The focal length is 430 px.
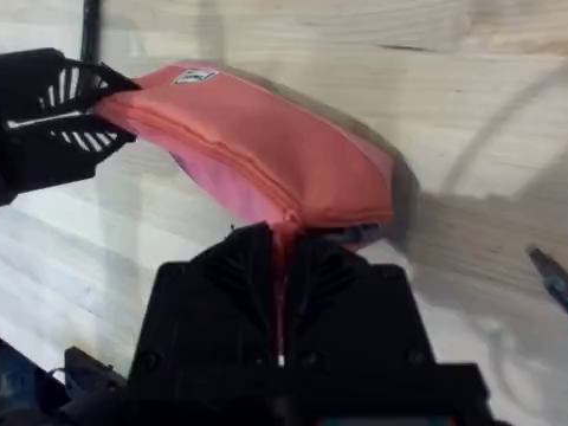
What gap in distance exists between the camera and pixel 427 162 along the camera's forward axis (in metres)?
0.280

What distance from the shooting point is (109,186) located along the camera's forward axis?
45.6 cm

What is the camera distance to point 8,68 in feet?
0.861

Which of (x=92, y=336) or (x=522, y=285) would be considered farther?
(x=92, y=336)

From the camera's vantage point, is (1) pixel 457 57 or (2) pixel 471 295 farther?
(2) pixel 471 295

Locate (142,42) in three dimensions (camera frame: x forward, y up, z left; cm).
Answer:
(39.4, 15.7, 13.0)

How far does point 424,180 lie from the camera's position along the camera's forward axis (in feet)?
0.928

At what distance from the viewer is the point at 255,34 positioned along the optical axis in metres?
0.330

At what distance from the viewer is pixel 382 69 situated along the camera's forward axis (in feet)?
0.932

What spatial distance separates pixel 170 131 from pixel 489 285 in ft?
0.708

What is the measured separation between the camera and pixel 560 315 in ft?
0.841

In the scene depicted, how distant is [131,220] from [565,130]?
37.8 centimetres

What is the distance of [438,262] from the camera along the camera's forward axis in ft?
0.945

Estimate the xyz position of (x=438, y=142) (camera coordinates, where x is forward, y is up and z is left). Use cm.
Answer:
(27.4, 4.5, -9.7)

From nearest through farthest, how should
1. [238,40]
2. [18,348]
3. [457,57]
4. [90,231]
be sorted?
[457,57]
[238,40]
[90,231]
[18,348]

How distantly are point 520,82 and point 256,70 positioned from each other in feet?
0.601

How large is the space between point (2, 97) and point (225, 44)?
0.164 metres

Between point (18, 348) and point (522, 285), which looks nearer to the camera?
point (522, 285)

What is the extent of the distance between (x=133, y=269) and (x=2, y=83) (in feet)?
0.791

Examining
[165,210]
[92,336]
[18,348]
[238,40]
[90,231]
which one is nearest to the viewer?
[238,40]

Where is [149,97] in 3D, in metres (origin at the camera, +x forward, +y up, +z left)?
(0.272, 0.073, 0.085)

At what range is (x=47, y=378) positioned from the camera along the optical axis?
1.491 metres

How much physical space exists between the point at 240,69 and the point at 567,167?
234 millimetres
